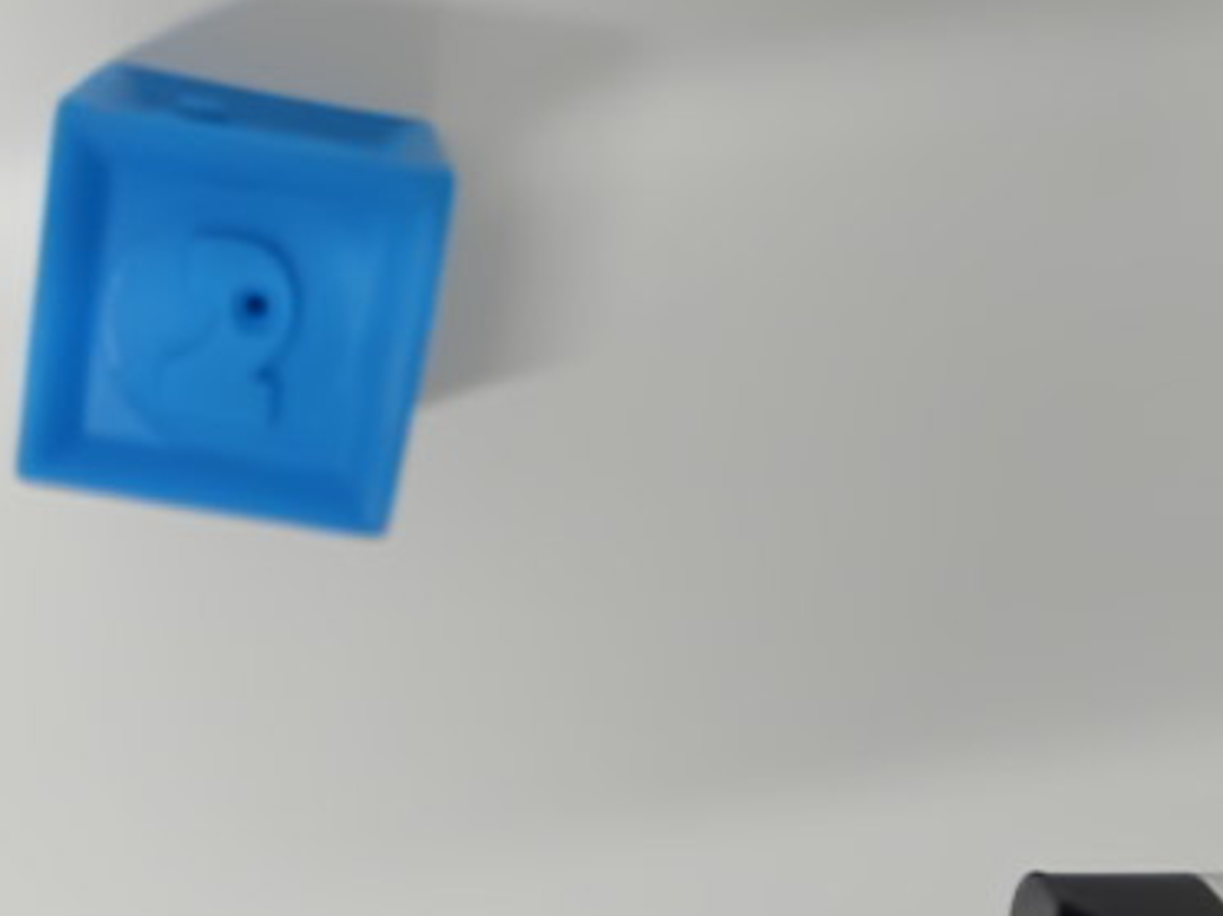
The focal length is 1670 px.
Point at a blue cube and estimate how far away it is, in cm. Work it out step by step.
Location: (238, 265)
Edge pixels: (42, 266), (429, 330)
Apparent size = √((429 − 42)² + (330 − 266)²) = 392 px
Actual size ≈ 5.3 cm
Distance = focal length × actual size ÷ apparent size = 1670 × 5.3 ÷ 392 = 22.6 cm
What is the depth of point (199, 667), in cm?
29.8
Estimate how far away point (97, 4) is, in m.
0.264
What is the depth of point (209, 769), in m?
0.304
